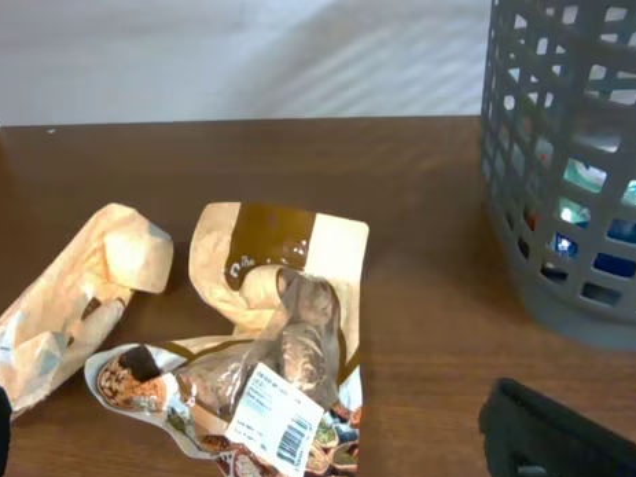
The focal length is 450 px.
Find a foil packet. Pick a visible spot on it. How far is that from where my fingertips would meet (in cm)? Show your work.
Where the fingertips would meet: at (257, 406), depth ≈ 9.5 cm
Foil packet: at (91, 290), depth ≈ 32.9 cm
Ahead = object depth - fingertip depth = 32.9 - 9.5 = 23.4 cm
Right of the fingertips ≈ -12.5 cm
Down from the fingertips ≈ -0.3 cm
Distance = √(ahead² + right² + down²) = √(23.4² + (-12.5)² + (-0.3)²) = 26.5 cm
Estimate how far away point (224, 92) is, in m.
0.605
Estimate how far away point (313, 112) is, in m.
0.601
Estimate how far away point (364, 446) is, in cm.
24.3
